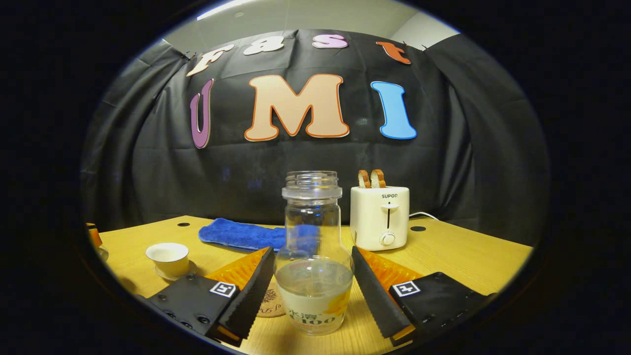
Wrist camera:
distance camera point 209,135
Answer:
52 cm
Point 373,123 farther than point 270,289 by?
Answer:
32 cm
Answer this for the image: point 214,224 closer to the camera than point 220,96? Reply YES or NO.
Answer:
YES
